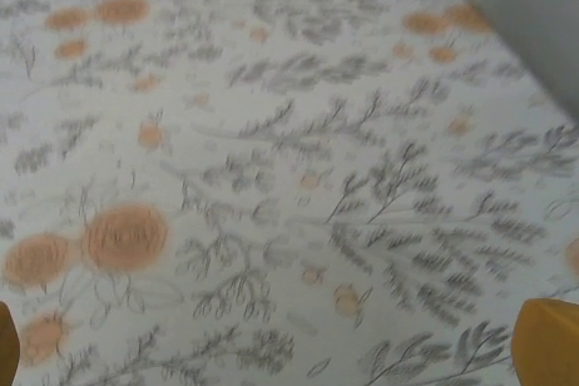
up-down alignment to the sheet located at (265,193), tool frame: down by 6 cm
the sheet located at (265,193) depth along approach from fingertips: 15 cm
